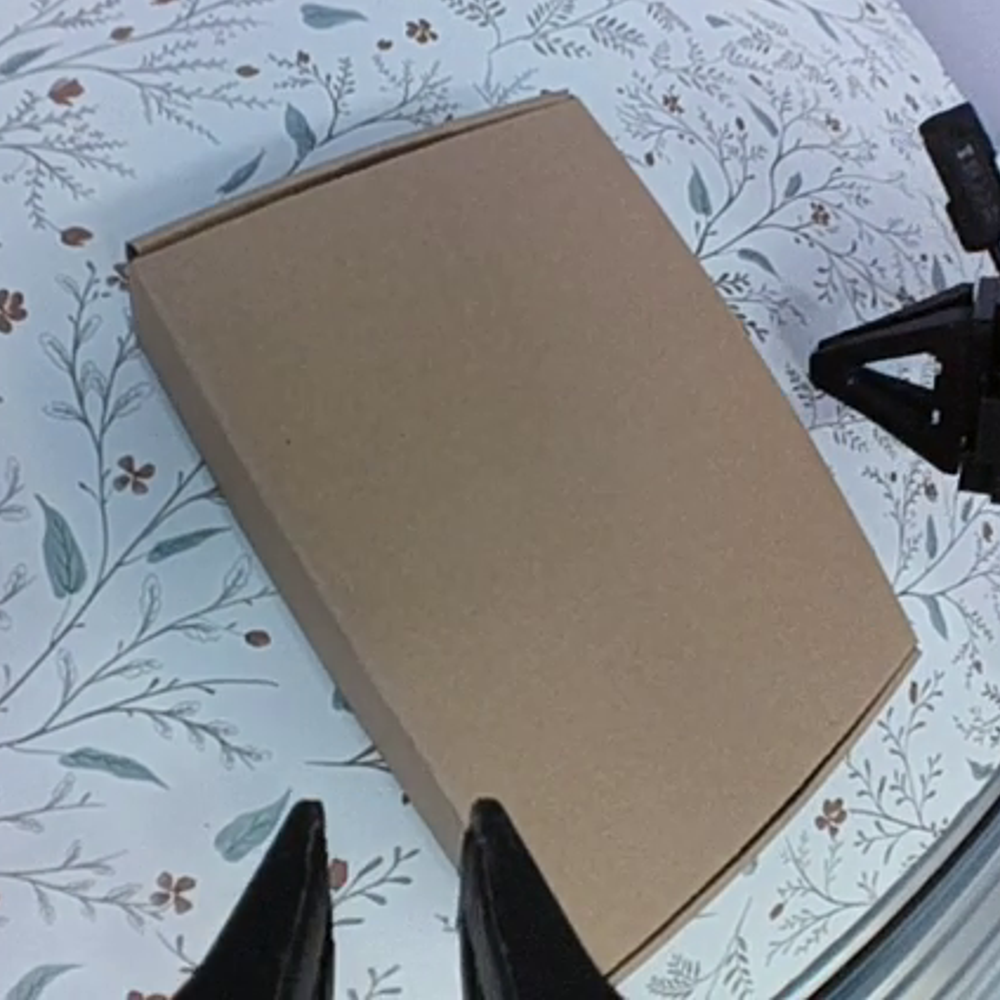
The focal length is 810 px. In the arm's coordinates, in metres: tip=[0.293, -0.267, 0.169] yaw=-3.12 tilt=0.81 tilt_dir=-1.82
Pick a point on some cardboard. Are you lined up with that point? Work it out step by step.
Cardboard: at (536, 503)
Where the gripper would land, going straight down: (257, 749)
Offset right in the picture ≈ 0.071 m
Offset up in the picture ≈ 0.073 m
Picture right, in the arm's axes = (cos(yaw), sin(yaw)) = (cos(-3.12), sin(-3.12)) = (-1.000, -0.022)
Picture up, in the arm's axes = (-sin(yaw), cos(yaw)) = (0.022, -1.000)
Move = offset right · picture right + offset up · picture up = 0.071 · (-1.000, -0.022) + 0.073 · (0.022, -1.000) = (-0.069, -0.075) m
Goal = tip + move = (0.293, -0.267) + (-0.069, -0.075) = (0.224, -0.342) m
Length of the move = √((-0.069)² + (-0.075)²) = 0.102 m
Lined up (within 0.02 m)? 0.102 ≥ 0.02, so no
